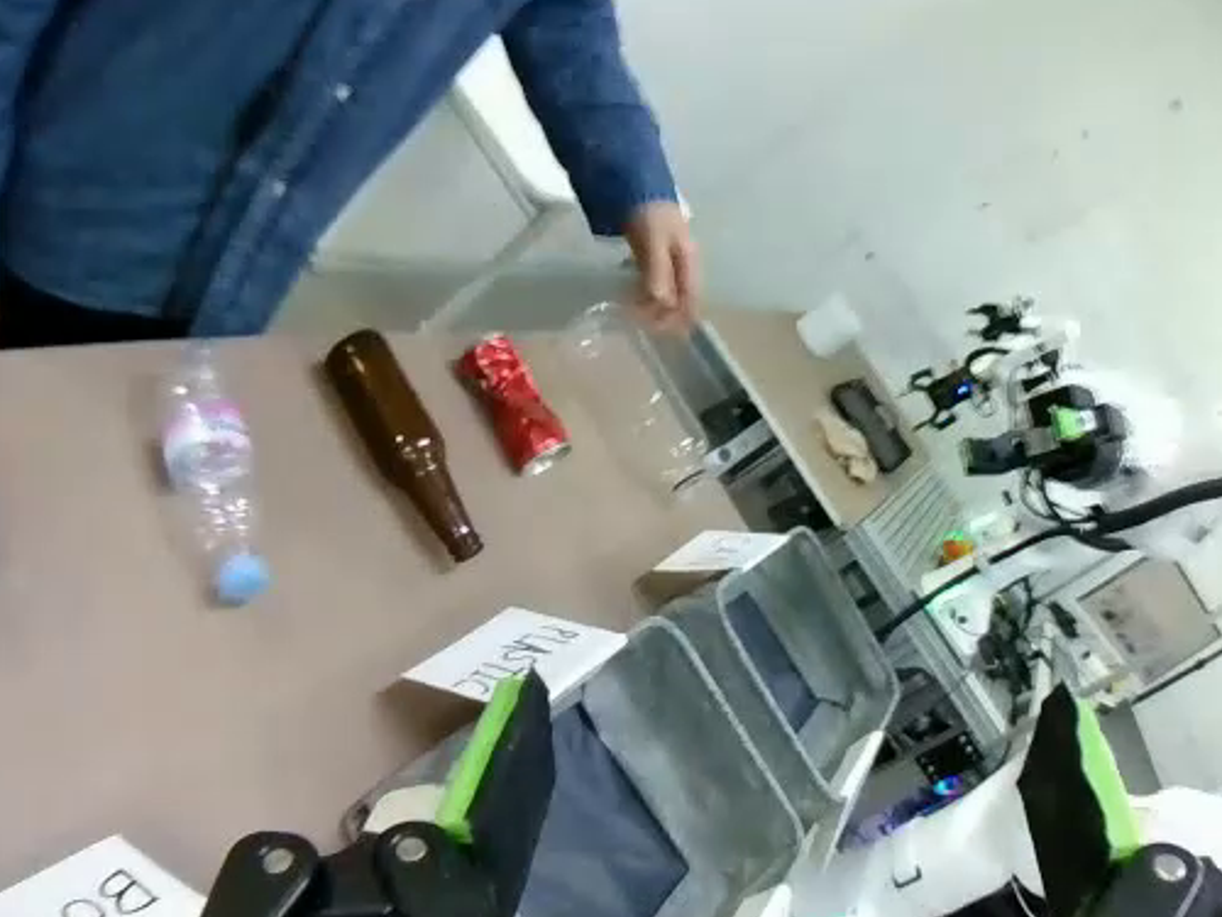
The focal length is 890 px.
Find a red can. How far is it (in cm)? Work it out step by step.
Pixel: (492, 368)
Edges: (476, 346), (549, 465)
Apparent size = sqrt((549 - 476)**2 + (465 - 346)**2) = 140 px
Physical size ~ 12.8 cm
Depth = focal length * physical size / apparent size = 890 * 12.8 / 140 = 81.4 cm
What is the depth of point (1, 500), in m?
0.374
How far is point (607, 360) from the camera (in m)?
1.048
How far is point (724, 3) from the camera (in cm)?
242.4
